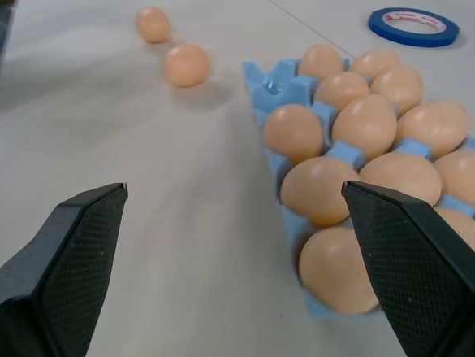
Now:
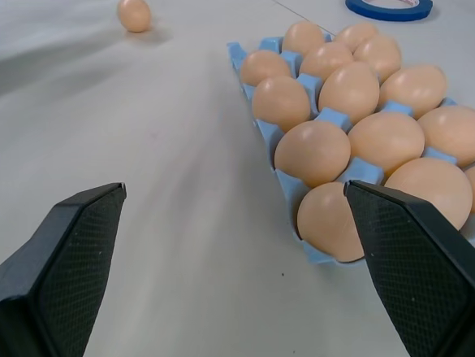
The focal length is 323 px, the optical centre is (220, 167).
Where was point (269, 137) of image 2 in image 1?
[277, 168]
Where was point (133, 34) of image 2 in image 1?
[151, 45]
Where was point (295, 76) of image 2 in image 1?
[310, 104]
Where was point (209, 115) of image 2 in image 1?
[219, 138]
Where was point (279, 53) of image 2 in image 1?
[295, 76]
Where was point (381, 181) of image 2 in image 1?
hidden
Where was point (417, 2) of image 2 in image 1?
[444, 28]
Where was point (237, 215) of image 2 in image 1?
[238, 249]
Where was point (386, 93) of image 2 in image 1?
[404, 129]
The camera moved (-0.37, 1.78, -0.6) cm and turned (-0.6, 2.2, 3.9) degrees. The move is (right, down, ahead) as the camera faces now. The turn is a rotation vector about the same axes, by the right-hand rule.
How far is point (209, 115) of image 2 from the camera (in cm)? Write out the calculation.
Match in image 1: (219, 138)
Lens distortion: small
With the camera's turn undone = (219, 138) rotated by (0.6, -2.2, -3.9) degrees = (205, 135)
Shift in y = 135 - 115 = 20 px
Pixels from centre = 135 - 167 = -32 px
Depth = (focal length · move down - pixels from centre · move ahead) / shift = (323 · 1.78 - (-32) · (-0.6)) / 20 = (574.94 - 19.2) / 20 = 555.74 / 20 = 27.8 cm
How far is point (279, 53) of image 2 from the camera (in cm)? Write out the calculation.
Match in image 1: (295, 76)
Lens distortion: small
With the camera's turn undone = (295, 76) rotated by (0.6, -2.2, -3.9) degrees = (276, 69)
Shift in y = 69 - 53 = 16 px
Pixels from centre = 69 - 167 = -98 px
Depth = (focal length · move down - pixels from centre · move ahead) / shift = (323 · 1.78 - (-98) · (-0.6)) / 16 = (574.94 - 58.8) / 16 = 516.14 / 16 = 32.3 cm
